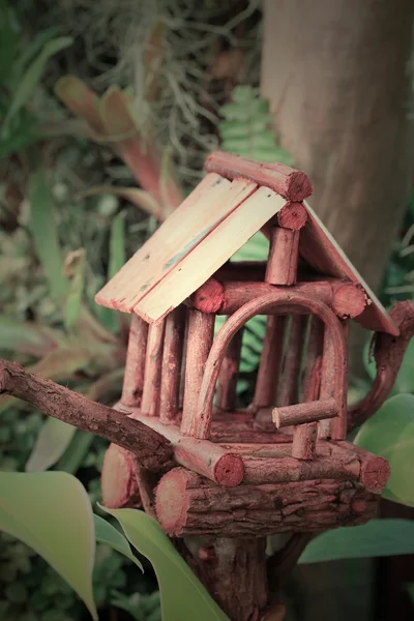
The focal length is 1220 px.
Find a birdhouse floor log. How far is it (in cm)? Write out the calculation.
Position in the image: (257, 505)
Opposite edges: (155, 505), (377, 505)
Size in pixels = 377 − 155 = 222 px
True size ≈ 13.8 cm
Distance = focal length × true size ÷ size in pixels = 1220 × 13.8 ÷ 222 = 75.8 cm
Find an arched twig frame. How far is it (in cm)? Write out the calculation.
Position in the image: (282, 307)
Opposite edges: (205, 368), (346, 343)
Size in pixels = √((346 − 205)² + (368 − 343)²) = 143 px
True size ≈ 9.1 cm
Distance = focal length × true size ÷ size in pixels = 1220 × 9.1 ÷ 143 = 77.6 cm
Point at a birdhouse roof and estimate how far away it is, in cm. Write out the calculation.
Position in the image: (222, 237)
Opposite edges: (97, 293), (323, 225)
Size in pixels = √((323 − 97)² + (293 − 225)²) = 236 px
True size ≈ 15.3 cm
Distance = focal length × true size ÷ size in pixels = 1220 × 15.3 ÷ 236 = 79.1 cm
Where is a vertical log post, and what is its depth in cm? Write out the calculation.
Position in the image: (196, 363)
Opposite edges: (186, 435), (202, 313)
Size in pixels = √((202 − 186)² + (435 − 313)²) = 123 px
True size ≈ 7.7 cm
Distance = focal length × true size ÷ size in pixels = 1220 × 7.7 ÷ 123 = 76.4 cm
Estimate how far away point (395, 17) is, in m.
1.01
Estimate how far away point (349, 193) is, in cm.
104.3
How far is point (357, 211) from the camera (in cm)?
104.9
